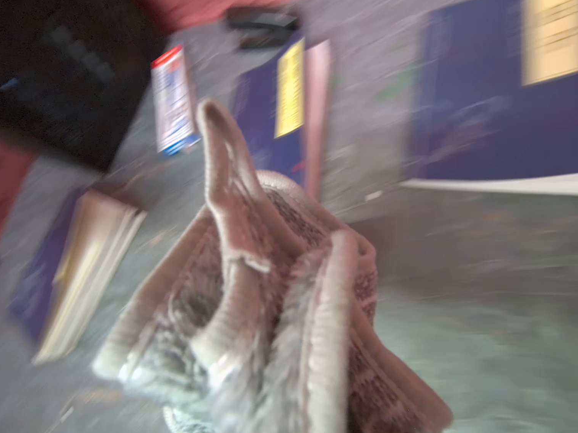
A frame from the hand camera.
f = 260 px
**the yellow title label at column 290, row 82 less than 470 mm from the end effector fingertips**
yep

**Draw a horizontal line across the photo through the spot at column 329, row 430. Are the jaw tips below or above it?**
above

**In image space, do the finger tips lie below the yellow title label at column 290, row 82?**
yep

